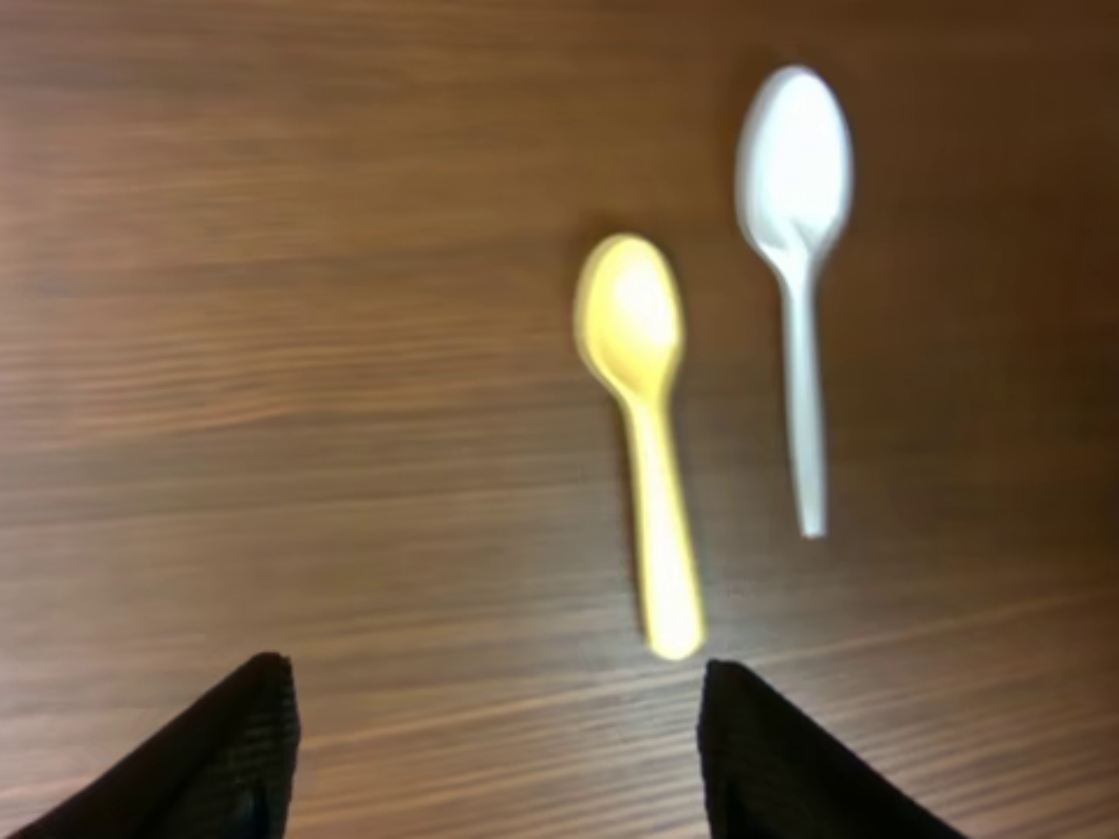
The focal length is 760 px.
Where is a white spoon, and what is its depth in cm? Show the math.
Location: (796, 138)
Edge pixels: (794, 66), (794, 474)
Apparent size = 474 − 66 = 408 px
Actual size ≈ 14.3 cm
Depth = focal length × actual size ÷ apparent size = 760 × 14.3 ÷ 408 = 26.6 cm
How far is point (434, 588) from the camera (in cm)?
27.0
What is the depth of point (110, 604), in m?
0.249
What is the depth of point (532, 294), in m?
0.253
